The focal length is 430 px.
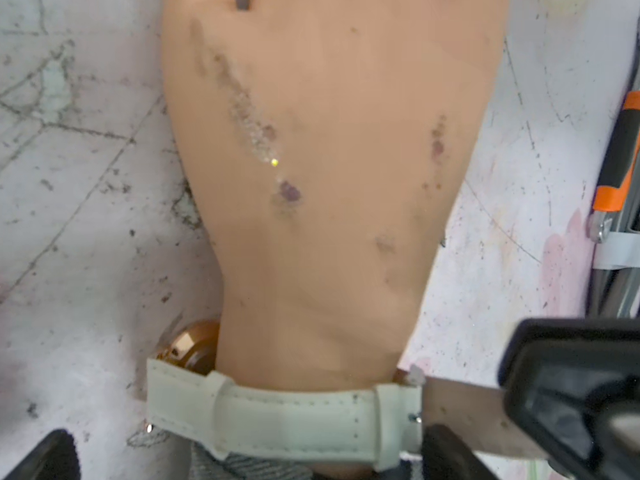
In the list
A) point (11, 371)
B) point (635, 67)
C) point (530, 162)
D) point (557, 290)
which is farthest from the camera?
point (635, 67)

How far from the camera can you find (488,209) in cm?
24.6

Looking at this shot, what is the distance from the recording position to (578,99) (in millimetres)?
312

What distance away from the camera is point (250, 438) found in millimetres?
96

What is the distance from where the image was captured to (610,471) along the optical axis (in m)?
0.080

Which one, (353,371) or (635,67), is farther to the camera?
(635,67)

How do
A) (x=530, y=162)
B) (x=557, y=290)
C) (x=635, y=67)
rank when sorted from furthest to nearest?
(x=635, y=67)
(x=557, y=290)
(x=530, y=162)

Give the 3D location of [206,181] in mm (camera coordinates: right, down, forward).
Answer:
(-27, -13, 99)

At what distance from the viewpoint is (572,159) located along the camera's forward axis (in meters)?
0.320

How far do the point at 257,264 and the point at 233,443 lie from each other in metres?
0.038

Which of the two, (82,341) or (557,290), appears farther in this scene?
(557,290)

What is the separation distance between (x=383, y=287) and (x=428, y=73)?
50 mm

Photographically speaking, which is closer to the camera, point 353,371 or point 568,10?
point 353,371

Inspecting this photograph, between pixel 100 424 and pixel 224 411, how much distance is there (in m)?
0.041

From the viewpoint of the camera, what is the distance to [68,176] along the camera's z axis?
0.094m

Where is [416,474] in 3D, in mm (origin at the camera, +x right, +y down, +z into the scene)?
(23, 55, 118)

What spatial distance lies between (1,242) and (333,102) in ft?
0.265

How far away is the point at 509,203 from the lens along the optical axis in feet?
0.864

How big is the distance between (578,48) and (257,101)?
284mm

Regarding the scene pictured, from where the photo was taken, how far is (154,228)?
112 mm

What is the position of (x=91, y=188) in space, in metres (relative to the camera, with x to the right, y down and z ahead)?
(-0.056, -0.012, 0.098)

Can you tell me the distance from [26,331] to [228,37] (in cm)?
8.0

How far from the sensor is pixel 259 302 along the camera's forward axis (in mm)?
104
